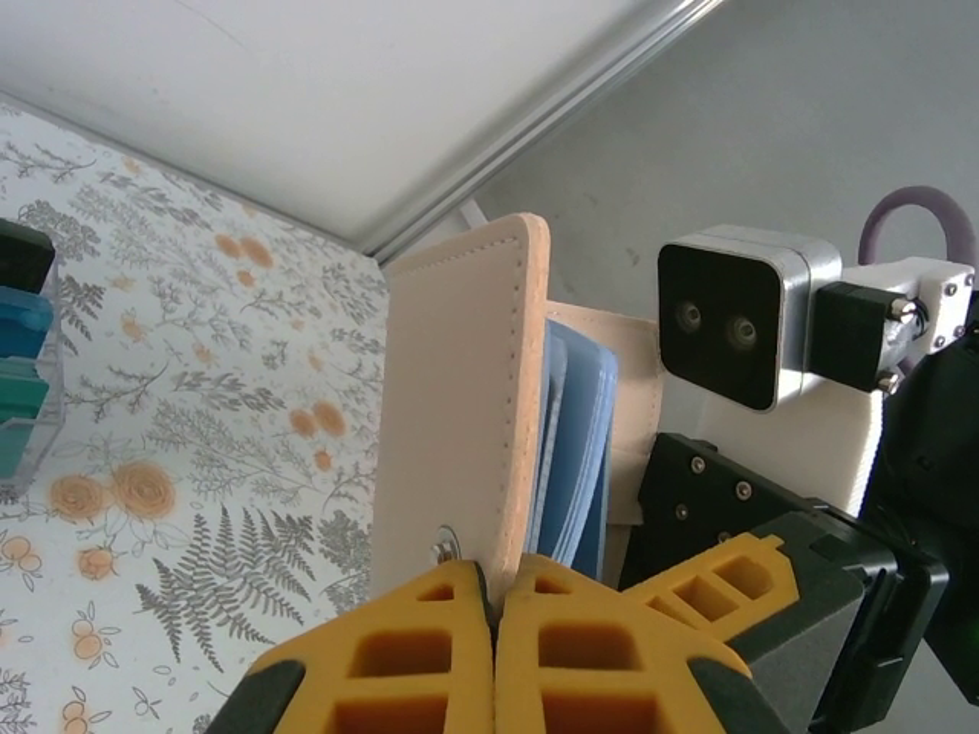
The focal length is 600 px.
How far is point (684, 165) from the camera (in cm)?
80.0
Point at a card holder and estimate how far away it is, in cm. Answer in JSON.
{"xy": [470, 309], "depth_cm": 9.6}
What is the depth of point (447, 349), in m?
0.102
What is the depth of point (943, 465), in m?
0.183
